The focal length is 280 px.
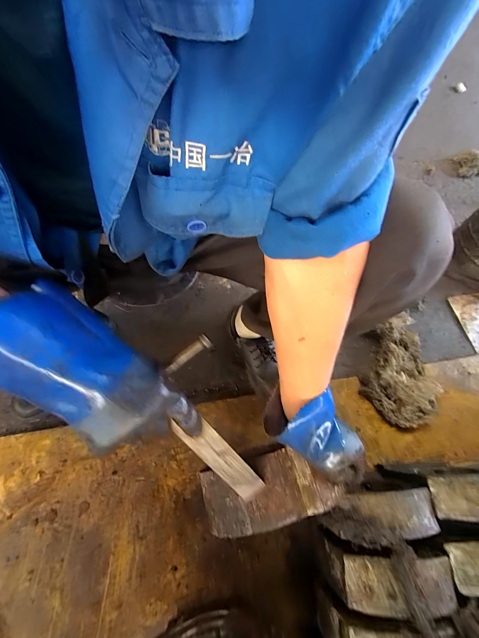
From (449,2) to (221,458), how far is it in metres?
0.42

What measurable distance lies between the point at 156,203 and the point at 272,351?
453 millimetres

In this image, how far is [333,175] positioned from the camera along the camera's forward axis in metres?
0.19

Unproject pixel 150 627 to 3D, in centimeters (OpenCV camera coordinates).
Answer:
(-15.2, 52.5, 46.9)

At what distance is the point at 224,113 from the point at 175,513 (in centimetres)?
65.0

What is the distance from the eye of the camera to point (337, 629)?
385mm

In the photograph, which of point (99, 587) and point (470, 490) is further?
point (99, 587)

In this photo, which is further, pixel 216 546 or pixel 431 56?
pixel 216 546

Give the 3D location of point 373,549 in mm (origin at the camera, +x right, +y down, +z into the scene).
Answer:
(189, 326, 391)

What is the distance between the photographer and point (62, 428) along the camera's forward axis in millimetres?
597

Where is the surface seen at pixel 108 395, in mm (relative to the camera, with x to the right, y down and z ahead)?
(-114, 66, 240)

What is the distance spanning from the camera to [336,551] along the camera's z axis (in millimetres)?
426

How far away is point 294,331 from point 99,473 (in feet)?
1.75

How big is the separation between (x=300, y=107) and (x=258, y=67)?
32 mm

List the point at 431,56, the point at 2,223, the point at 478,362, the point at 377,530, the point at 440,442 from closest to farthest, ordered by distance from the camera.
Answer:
the point at 431,56 → the point at 2,223 → the point at 377,530 → the point at 440,442 → the point at 478,362

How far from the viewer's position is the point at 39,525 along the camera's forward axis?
528mm

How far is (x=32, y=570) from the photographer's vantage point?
0.50m

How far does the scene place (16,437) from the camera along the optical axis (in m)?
0.59

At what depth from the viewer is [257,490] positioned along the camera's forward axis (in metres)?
0.38

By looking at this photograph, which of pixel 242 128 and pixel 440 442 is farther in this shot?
pixel 440 442

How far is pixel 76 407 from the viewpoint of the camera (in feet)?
0.77

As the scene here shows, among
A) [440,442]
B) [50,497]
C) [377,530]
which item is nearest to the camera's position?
[377,530]

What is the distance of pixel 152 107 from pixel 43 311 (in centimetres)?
18.1
